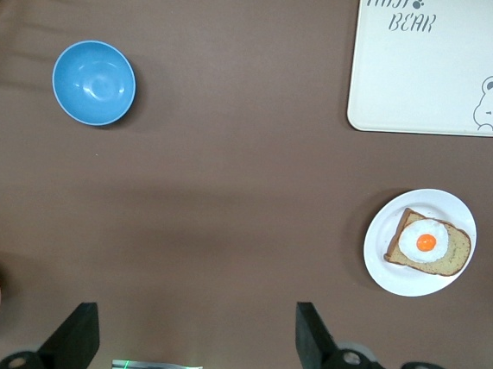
The blue bowl at <92, 76> measures 13.3 centimeters across.
The camera sees the blue bowl at <92, 76> at a depth of 57.6 centimeters.
The vector from the blue bowl at <92, 76> to the white plate at <401, 280> has a length of 70.7 centimeters.
